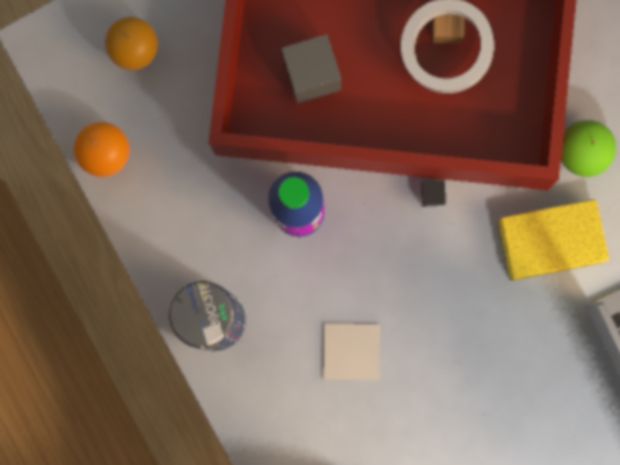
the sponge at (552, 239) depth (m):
1.34
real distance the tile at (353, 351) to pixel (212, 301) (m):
0.20
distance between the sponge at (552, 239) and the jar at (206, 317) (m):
0.40
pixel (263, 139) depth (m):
1.32
